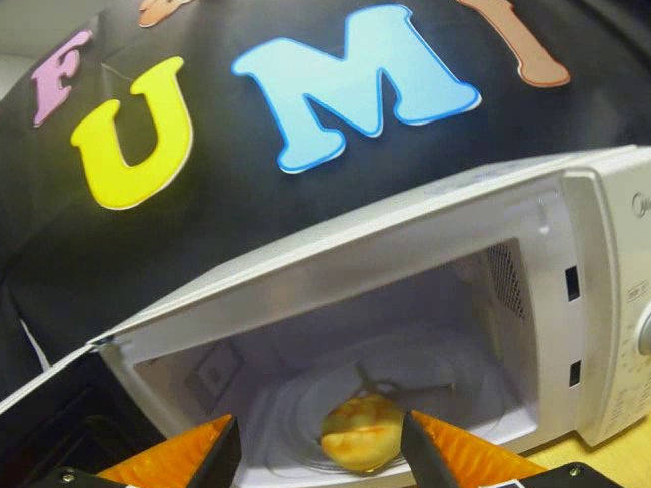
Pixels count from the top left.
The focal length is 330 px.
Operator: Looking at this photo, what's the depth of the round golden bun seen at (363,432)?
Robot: Approximately 7.7 in.
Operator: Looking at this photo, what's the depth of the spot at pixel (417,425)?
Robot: Approximately 4.6 in.
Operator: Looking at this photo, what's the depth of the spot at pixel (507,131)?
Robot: Approximately 18.1 in.
